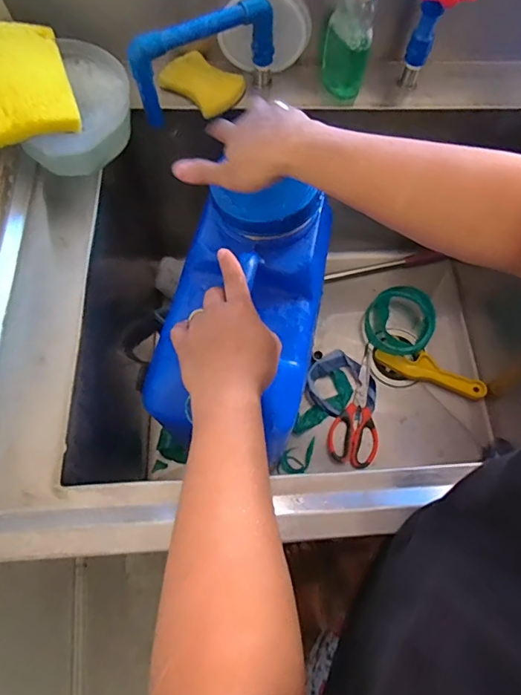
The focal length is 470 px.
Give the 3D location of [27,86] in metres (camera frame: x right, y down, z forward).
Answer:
(-0.235, -0.265, 0.463)

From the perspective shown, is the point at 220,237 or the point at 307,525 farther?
the point at 220,237

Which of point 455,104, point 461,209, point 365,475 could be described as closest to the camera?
point 461,209

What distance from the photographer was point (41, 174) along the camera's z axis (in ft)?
1.831

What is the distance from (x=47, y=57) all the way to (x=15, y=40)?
34mm

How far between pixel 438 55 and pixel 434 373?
531 mm

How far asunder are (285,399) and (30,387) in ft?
0.805

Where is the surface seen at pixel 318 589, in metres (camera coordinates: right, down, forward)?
(0.139, 0.554, 1.155)

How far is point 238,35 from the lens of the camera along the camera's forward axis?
568mm

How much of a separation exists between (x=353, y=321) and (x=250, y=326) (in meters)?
0.546

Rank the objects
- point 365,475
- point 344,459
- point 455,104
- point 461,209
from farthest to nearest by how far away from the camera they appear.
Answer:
point 344,459, point 455,104, point 365,475, point 461,209

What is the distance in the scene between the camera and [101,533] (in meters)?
0.418

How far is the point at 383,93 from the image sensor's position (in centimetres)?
62.0

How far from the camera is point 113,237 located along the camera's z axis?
2.805ft

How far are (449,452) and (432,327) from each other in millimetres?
225

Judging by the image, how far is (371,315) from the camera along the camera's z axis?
0.902m

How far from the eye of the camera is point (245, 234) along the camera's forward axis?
504 mm

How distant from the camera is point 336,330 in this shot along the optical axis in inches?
35.49

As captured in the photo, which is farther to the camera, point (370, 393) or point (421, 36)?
point (370, 393)

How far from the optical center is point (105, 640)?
2.546 feet

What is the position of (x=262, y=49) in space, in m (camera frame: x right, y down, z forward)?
(0.004, -0.376, 0.557)

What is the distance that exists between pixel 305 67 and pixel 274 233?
304 millimetres

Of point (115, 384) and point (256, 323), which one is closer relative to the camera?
point (256, 323)
